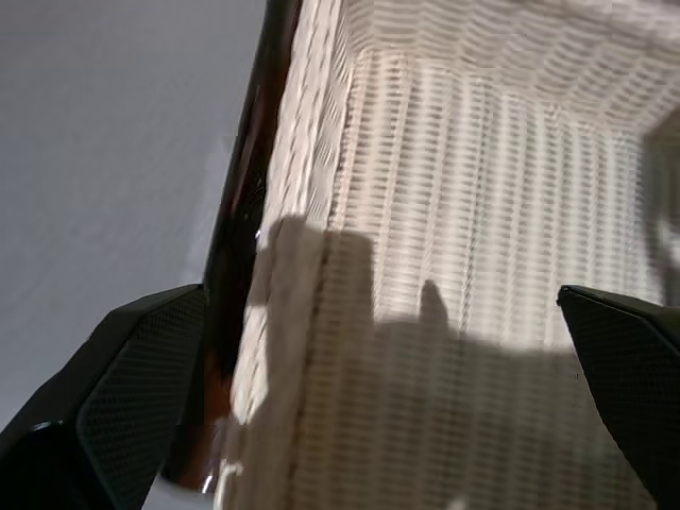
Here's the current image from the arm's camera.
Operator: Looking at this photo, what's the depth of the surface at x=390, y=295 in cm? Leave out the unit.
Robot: 19.7
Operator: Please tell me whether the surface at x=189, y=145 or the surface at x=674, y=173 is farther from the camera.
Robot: surface at x=189, y=145
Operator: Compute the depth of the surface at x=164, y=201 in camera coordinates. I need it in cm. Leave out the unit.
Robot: 51.4
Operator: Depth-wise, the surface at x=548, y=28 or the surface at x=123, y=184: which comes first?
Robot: surface at x=548, y=28
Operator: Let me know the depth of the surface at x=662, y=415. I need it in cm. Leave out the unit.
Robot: 7.0
